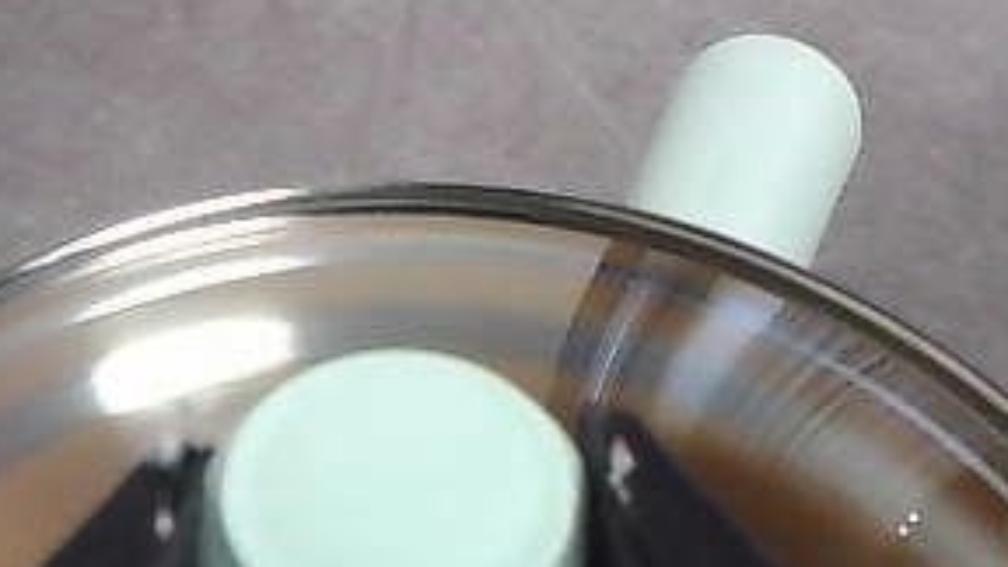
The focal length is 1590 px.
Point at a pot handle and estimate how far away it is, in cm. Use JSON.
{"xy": [754, 138], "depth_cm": 24.5}
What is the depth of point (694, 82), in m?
0.26
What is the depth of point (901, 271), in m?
0.39
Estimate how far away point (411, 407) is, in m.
0.12
